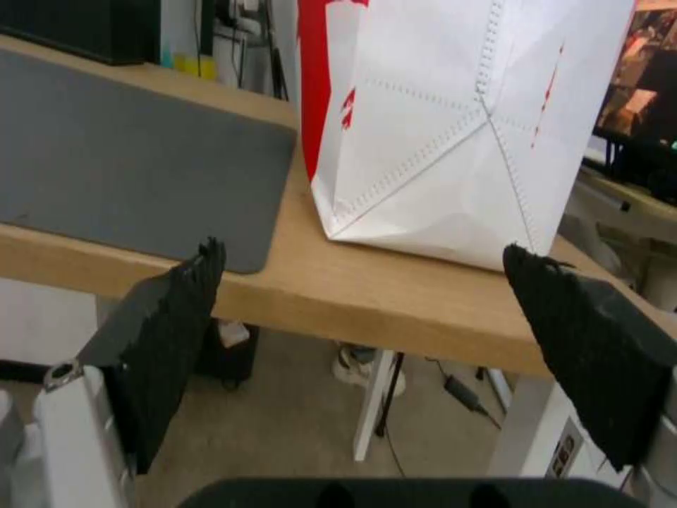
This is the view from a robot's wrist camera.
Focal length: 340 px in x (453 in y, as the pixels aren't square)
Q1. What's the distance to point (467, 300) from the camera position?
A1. 24.3 centimeters.

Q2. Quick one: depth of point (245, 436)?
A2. 103.0 centimeters.

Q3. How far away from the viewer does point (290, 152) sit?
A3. 45.3 centimeters.

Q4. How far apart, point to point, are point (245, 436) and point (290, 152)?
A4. 80.7 centimeters.

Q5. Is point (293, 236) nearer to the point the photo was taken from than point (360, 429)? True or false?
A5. True.

